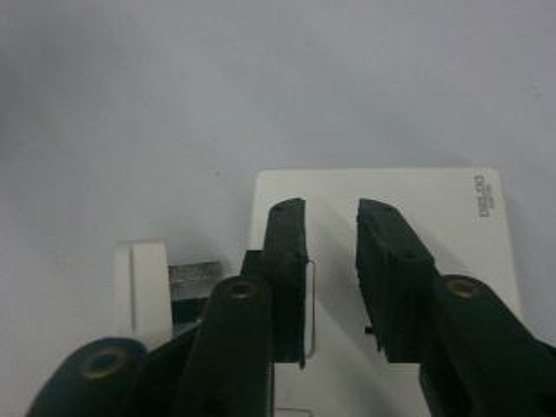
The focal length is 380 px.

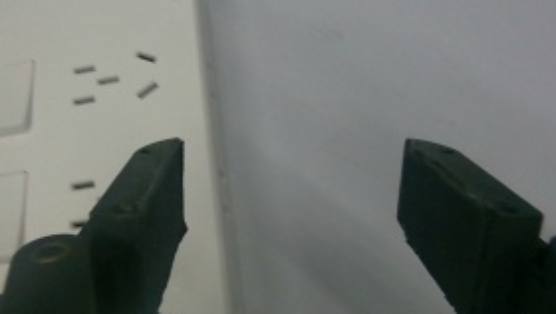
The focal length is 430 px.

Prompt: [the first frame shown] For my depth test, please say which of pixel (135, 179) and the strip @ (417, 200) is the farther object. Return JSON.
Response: {"answer": "pixel (135, 179)"}

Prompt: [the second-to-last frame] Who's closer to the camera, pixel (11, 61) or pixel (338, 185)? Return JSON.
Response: {"answer": "pixel (338, 185)"}

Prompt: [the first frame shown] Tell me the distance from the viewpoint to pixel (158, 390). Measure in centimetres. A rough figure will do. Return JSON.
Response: {"answer_cm": 6}

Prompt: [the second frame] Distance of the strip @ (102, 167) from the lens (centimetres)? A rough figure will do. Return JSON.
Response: {"answer_cm": 14}

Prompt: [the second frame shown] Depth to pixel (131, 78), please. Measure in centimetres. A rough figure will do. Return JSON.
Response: {"answer_cm": 15}

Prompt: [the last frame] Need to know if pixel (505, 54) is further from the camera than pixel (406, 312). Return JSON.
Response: {"answer": true}

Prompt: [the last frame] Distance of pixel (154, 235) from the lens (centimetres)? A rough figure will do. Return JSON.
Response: {"answer_cm": 7}

